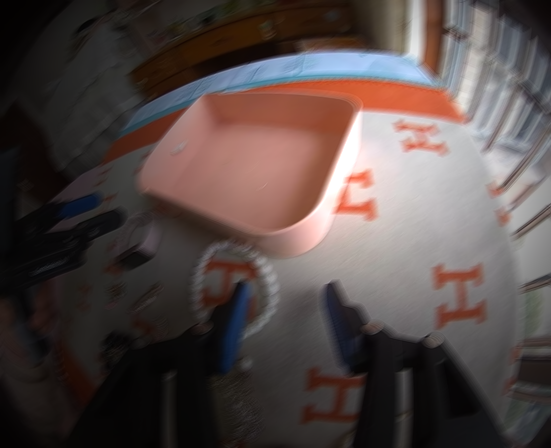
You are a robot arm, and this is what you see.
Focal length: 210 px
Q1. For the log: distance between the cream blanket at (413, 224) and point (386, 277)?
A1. 4.7 centimeters

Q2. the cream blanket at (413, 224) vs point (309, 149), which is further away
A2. point (309, 149)

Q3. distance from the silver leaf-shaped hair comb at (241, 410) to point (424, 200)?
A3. 21.2 centimeters

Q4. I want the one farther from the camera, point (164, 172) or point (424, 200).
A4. point (164, 172)

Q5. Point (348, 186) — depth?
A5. 16.0 centimeters

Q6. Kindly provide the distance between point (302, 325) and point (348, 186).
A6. 10.9 centimeters

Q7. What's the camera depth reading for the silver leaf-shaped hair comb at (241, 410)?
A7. 11.2 centimeters

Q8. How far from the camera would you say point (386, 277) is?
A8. 12.9 centimeters

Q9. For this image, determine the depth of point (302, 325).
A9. 13.1 centimeters

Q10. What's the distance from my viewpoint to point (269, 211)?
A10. 16.7 centimeters

